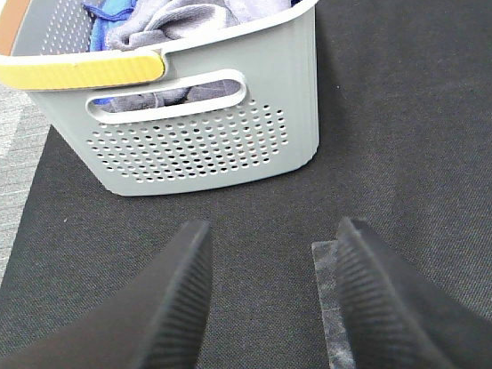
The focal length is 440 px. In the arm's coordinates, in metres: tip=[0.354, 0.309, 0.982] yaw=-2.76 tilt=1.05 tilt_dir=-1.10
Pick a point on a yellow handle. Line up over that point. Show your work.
Yellow handle: at (79, 71)
Going straight down, the gripper lands: below the picture
Gap right in the picture ≈ -0.136 m
Gap up in the picture ≈ 0.164 m
Picture right, in the arm's axes = (cos(yaw), sin(yaw)) = (cos(-2.76), sin(-2.76)) = (-0.928, -0.372)
Picture up, in the arm's axes = (-sin(yaw), cos(yaw)) = (0.372, -0.928)
Move = gap right * picture right + gap up * picture up = -0.136 * (-0.928, -0.372) + 0.164 * (0.372, -0.928) = (0.187, -0.102) m
New position = tip + move = (0.354, 0.309) + (0.187, -0.102) = (0.541, 0.207) m
Length of the move = sqrt(0.187^2 + (-0.102)^2) = 0.213 m
Lined up before the move (within 0.02 m)? 0.213 >= 0.02, so no
